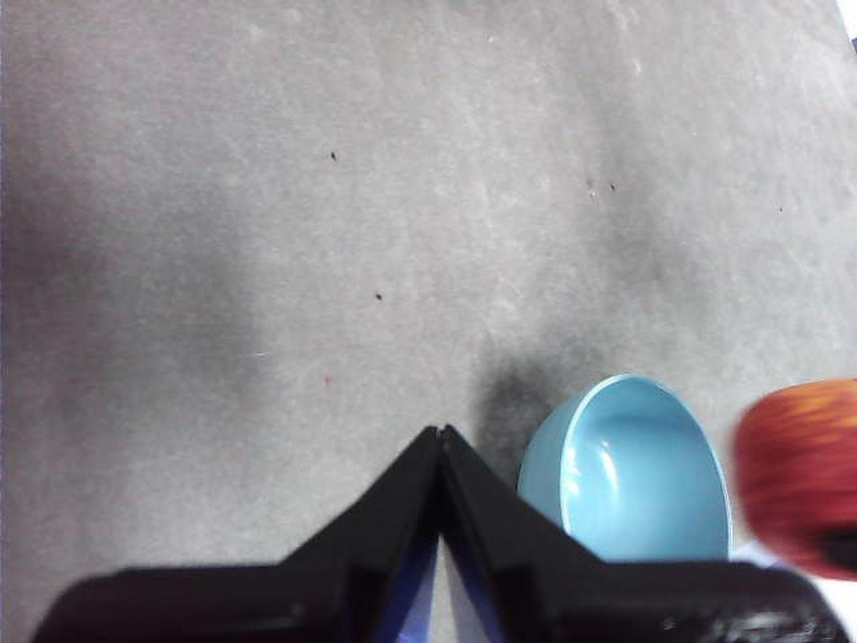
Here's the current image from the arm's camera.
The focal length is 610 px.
Horizontally, the blue bowl at (x=620, y=468) is offset from the gripper to the right.
The camera is separated from the apple at (x=796, y=436) by 238 mm.
The lateral move that lines the hand up with the apple at (x=796, y=436) is 138 mm right.
Along the tool axis, the blue bowl at (x=620, y=468) sits beyond the tool tip by 192 mm.
